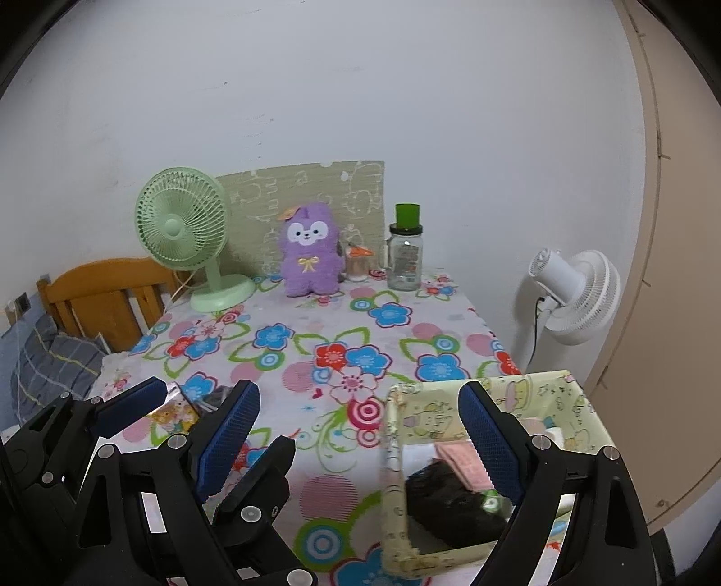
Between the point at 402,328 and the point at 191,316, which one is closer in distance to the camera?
the point at 402,328

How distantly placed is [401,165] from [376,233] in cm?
18.6

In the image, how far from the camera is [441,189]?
0.635m

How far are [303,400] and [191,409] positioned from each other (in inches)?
5.73

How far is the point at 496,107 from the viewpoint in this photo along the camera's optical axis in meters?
0.515

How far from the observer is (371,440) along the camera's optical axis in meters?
0.288

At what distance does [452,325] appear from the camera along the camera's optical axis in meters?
0.482

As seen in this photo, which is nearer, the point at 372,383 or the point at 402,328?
the point at 372,383

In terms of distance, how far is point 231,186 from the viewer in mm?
600

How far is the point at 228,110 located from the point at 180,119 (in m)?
0.147

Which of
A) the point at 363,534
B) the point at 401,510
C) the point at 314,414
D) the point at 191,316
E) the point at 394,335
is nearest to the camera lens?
the point at 401,510

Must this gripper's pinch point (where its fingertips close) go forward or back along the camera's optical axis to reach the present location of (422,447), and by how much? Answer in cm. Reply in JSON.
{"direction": "forward", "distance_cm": 13.0}

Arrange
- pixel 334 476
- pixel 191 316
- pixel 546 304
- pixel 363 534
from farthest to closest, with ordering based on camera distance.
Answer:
pixel 546 304, pixel 191 316, pixel 334 476, pixel 363 534

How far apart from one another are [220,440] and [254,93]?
0.725 m

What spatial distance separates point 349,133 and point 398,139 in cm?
11.9

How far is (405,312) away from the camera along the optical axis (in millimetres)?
529

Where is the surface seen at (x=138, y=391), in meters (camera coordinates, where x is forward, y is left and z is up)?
(0.114, 0.123, -0.046)

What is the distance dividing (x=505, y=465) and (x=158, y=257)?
625 mm

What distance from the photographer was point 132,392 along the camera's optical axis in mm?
110

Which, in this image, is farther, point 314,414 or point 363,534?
point 314,414

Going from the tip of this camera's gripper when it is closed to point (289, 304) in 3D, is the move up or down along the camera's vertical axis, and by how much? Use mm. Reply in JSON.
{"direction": "up", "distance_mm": 46}

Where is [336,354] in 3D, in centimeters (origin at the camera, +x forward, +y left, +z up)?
(42.6, 3.3, -6.9)

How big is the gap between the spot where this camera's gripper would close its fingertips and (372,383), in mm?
248

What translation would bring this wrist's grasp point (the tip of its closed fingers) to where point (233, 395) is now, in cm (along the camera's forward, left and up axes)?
(-3.2, 5.0, 0.3)

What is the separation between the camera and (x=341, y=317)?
52.2 centimetres

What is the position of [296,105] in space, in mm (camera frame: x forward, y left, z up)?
(514, 145, 480)

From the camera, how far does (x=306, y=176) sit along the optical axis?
1.994 feet
